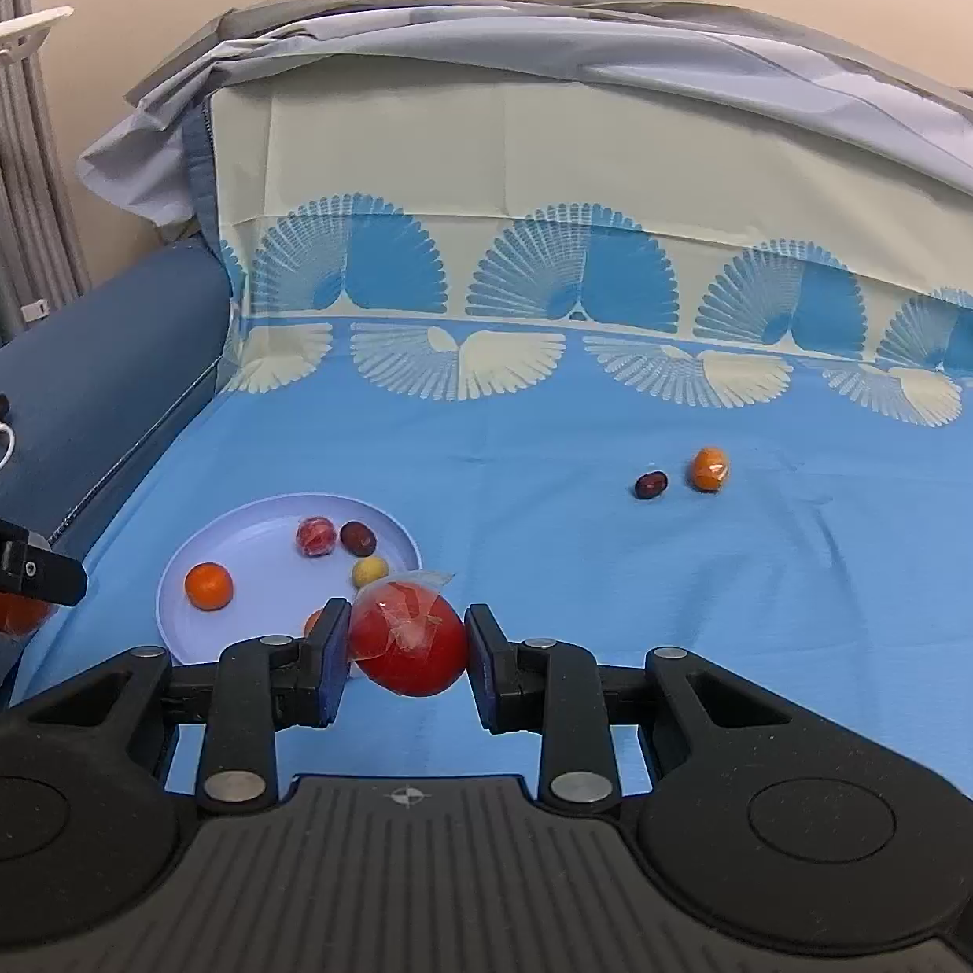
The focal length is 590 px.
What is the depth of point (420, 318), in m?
0.754
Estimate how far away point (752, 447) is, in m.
0.524
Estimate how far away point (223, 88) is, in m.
0.658
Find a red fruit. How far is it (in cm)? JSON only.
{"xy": [407, 640], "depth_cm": 12.5}
